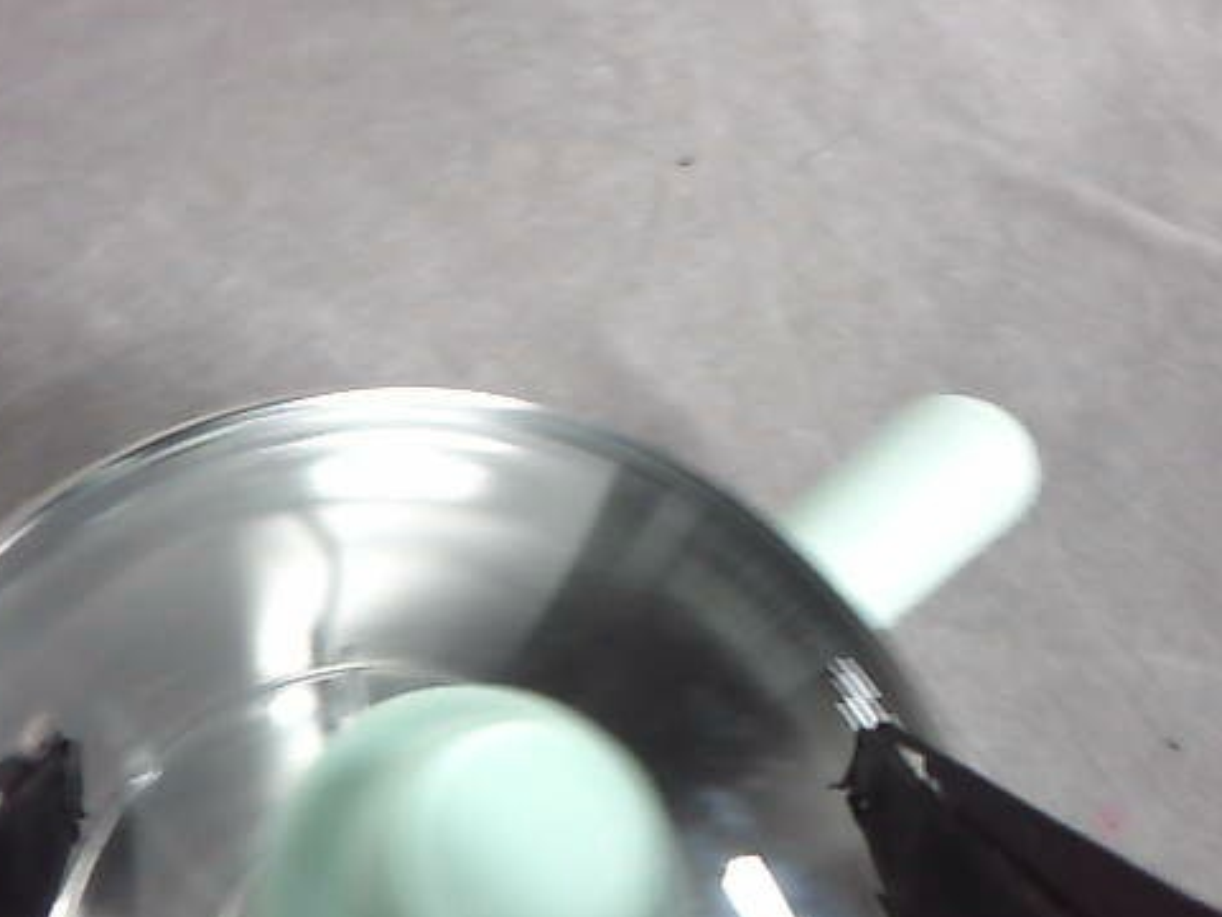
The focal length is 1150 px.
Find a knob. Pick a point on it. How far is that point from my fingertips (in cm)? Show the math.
Where the fingertips would meet: pixel (478, 765), depth: about 12.3 cm
Knob: pixel (479, 890), depth: about 11.0 cm
Ahead = object depth - fingertip depth = 11.0 - 12.3 = -1.3 cm
Right of the fingertips: about 0.0 cm
Down from the fingertips: about 0.9 cm
Total distance = sqrt(ahead^2 + right^2 + down^2) = sqrt((-1.3)^2 + 0.0^2 + 0.9^2) = 1.6 cm
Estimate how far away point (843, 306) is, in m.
0.41
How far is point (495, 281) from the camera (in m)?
0.38
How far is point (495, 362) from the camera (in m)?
0.37
